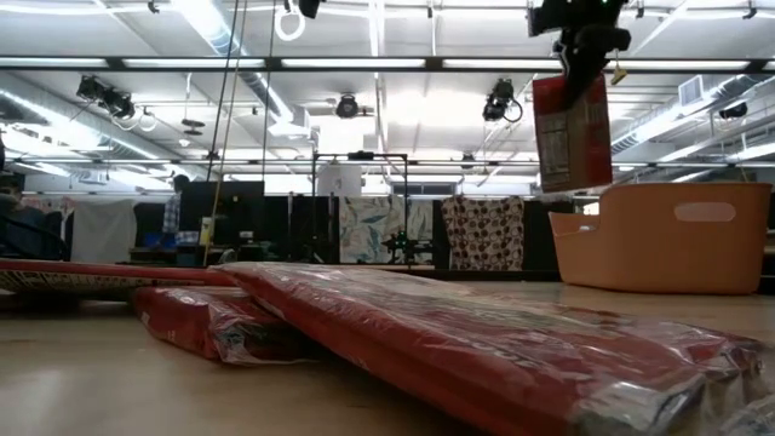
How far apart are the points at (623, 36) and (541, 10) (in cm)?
10.6
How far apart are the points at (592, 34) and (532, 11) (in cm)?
10.3
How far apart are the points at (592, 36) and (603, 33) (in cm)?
1.1
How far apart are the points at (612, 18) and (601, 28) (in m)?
0.076
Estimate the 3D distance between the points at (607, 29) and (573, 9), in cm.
8.0
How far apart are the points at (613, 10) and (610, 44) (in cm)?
8.1
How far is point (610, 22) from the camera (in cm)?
50.3
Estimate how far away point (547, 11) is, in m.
0.499
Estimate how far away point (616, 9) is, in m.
0.498
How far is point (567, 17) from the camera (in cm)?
50.9
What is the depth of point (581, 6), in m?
0.502
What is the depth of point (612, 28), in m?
0.449
